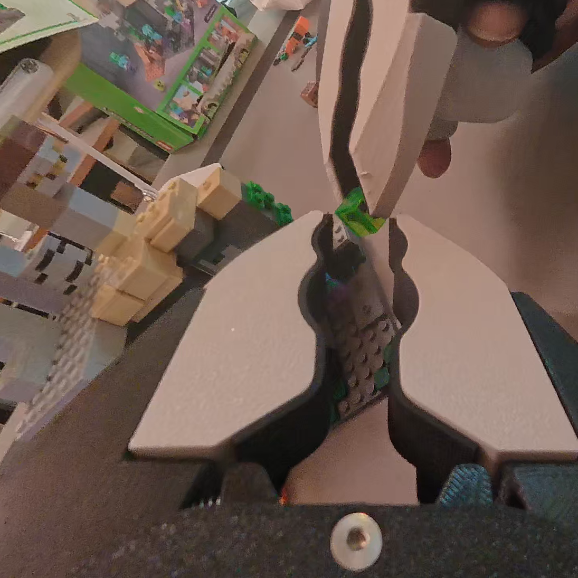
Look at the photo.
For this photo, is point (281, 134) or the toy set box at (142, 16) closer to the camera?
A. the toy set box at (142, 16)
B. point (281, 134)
B.

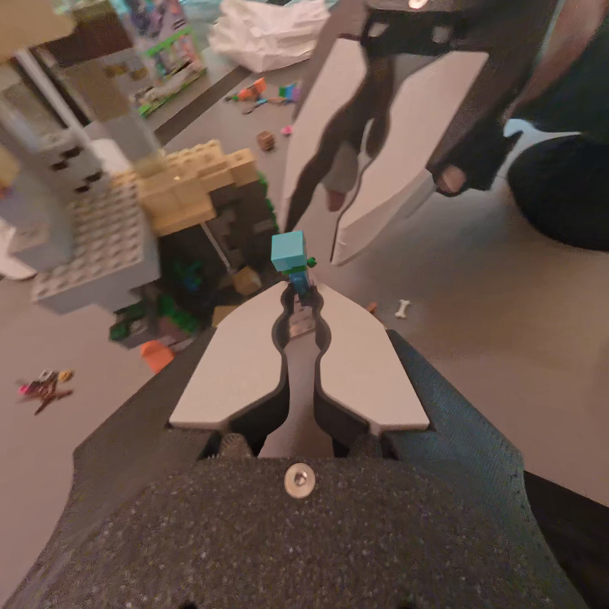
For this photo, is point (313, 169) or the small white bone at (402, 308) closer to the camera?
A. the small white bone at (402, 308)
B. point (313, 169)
B.

